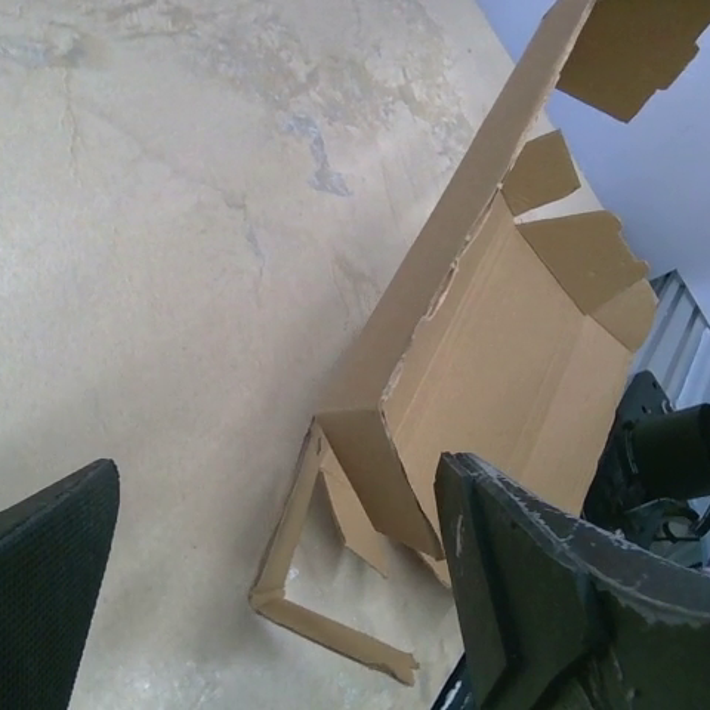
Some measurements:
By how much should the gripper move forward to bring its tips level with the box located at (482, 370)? 14.7 cm
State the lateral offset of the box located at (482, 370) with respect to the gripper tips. right by 9.7 cm
